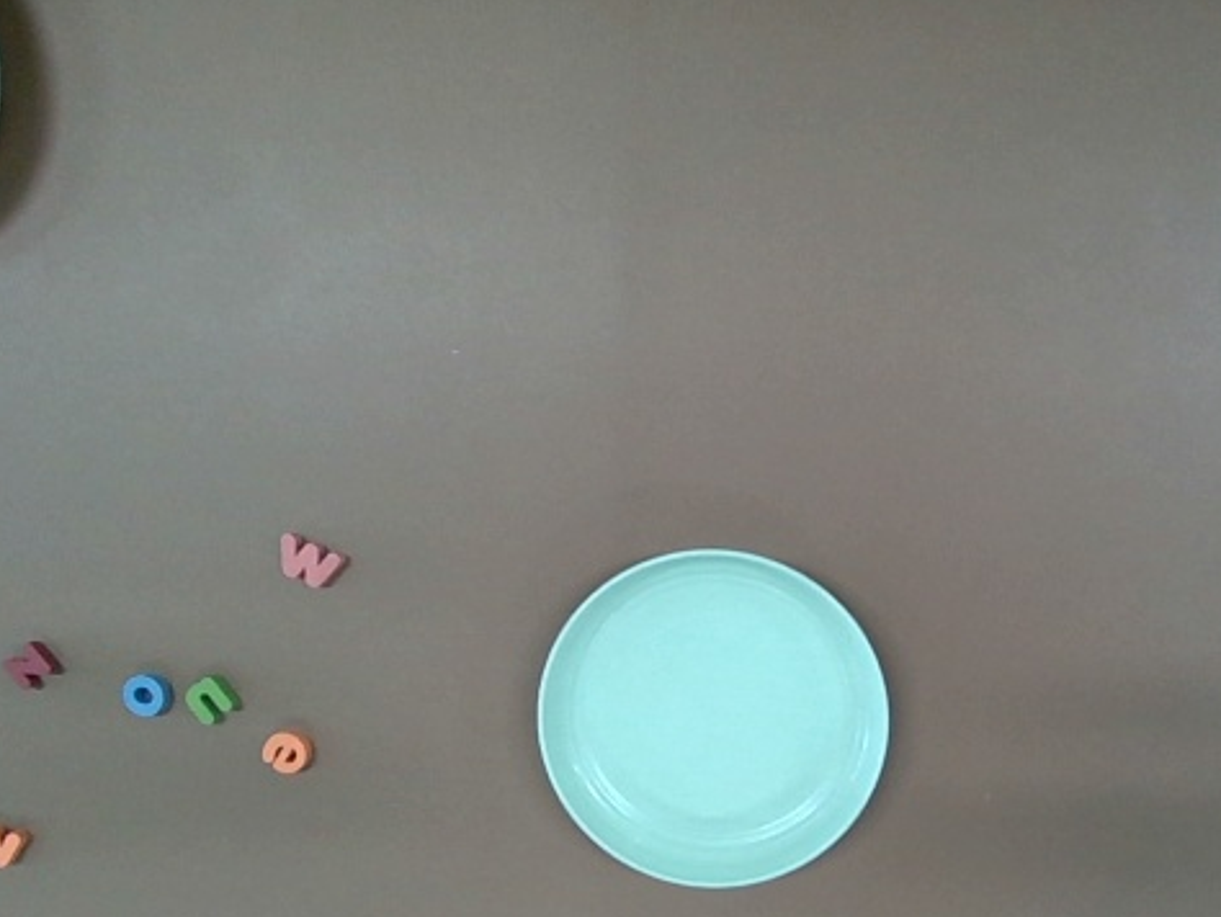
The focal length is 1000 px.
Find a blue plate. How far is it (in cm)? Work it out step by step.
Location: (712, 699)
Opposite edges: (539, 718), (887, 718)
Size in pixels = 887 - 539 = 348 px
Actual size: about 19.8 cm
Depth = focal length * actual size / size in pixels = 1000 * 19.8 / 348 = 56.9 cm
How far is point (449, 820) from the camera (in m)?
0.606
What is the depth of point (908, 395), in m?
0.550
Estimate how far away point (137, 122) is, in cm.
54.1
